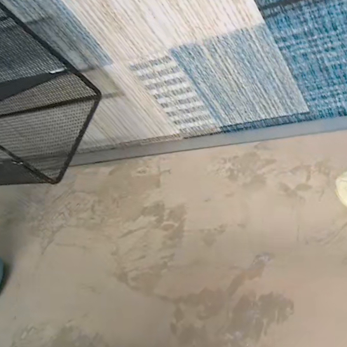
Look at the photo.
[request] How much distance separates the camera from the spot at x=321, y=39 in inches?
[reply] 16.1
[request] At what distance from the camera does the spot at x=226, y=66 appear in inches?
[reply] 19.5
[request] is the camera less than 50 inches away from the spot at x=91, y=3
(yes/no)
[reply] Yes.
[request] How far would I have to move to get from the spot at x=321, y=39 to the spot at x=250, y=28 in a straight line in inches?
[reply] 2.9
